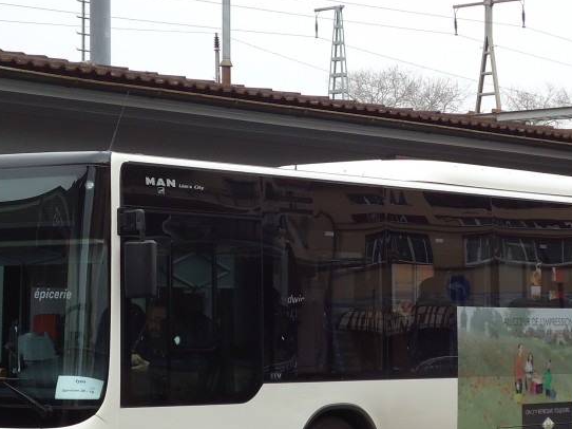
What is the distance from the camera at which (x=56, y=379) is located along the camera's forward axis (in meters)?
9.75

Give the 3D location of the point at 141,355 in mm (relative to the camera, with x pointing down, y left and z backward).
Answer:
(956, 977, -9941)

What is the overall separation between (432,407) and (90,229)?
144 inches

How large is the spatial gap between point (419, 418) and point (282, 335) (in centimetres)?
169

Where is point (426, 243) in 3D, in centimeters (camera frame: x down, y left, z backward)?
(24, -118, -1217)

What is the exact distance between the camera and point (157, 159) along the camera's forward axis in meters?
10.3

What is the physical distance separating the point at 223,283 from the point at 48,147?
513 centimetres

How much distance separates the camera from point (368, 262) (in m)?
11.7

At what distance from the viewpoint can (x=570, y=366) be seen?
13.3 m

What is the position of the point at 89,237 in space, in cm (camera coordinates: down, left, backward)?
(15, 132, -985)

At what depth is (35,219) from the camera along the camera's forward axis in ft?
33.0

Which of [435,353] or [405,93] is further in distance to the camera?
[405,93]

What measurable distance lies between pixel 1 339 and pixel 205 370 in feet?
4.72

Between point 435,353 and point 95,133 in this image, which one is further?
point 95,133

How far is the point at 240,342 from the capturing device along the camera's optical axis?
10.6 metres

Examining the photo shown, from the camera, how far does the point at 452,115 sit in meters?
18.8

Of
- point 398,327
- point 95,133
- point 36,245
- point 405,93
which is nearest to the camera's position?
point 36,245

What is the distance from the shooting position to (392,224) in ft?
39.1

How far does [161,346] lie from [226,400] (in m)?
0.70

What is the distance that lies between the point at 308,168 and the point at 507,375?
2710 millimetres

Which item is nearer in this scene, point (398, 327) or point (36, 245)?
point (36, 245)

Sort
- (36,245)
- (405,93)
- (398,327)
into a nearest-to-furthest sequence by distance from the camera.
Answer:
(36,245), (398,327), (405,93)

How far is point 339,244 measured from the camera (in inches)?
452
